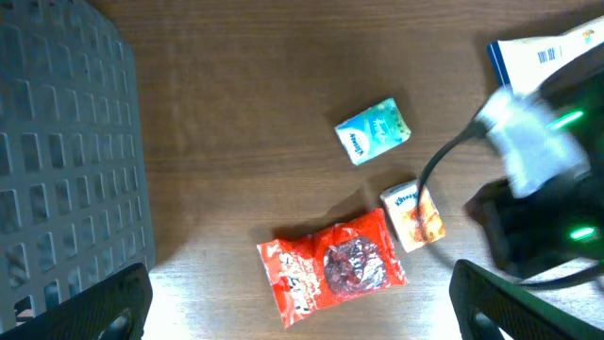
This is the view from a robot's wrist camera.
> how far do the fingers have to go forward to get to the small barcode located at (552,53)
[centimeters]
roughly 29.3 cm
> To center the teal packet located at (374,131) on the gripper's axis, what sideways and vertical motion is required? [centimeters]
right by 8.3 cm, then down by 4.5 cm
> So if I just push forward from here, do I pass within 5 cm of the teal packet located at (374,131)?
no
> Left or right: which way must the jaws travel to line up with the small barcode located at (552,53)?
right
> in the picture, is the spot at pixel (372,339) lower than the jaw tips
yes
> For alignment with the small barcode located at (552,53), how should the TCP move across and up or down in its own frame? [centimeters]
right by 27.9 cm, then up by 4.0 cm
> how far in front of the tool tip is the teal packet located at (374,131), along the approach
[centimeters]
roughly 27.1 cm
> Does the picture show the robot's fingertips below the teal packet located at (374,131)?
yes
